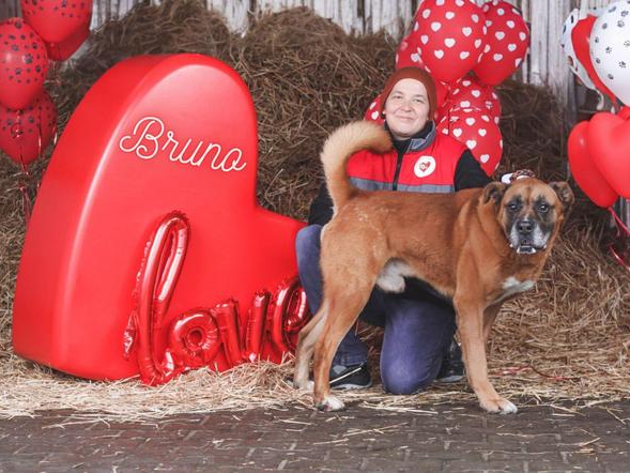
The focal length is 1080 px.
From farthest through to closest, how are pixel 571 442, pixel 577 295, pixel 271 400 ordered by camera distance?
pixel 577 295
pixel 271 400
pixel 571 442

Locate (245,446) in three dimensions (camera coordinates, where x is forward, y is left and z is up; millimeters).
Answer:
(3468, 223, -674)

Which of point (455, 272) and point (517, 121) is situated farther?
point (517, 121)

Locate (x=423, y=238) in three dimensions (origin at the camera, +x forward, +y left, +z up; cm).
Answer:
(413, -41, -1)

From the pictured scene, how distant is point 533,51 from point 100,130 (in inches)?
128

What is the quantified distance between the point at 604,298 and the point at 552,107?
1.45 metres

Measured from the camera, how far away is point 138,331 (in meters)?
4.28

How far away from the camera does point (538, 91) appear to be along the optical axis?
21.5 feet

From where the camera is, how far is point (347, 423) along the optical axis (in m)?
3.79

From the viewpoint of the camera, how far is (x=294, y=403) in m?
4.10

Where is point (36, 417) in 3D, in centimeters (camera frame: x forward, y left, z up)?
(389, 100, -65)

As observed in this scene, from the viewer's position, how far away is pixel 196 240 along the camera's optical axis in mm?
4506

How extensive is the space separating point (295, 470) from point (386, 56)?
3723mm

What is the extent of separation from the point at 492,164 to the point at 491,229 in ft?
4.04

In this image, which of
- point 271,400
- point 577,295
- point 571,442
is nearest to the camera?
point 571,442

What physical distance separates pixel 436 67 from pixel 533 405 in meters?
1.65

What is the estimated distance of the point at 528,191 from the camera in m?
3.84

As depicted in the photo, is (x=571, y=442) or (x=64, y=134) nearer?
(x=571, y=442)

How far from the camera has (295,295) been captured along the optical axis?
4708mm

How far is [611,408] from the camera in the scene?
399 cm

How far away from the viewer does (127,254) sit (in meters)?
4.33

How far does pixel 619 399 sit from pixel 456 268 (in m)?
0.82

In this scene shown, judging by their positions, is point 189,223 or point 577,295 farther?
point 577,295
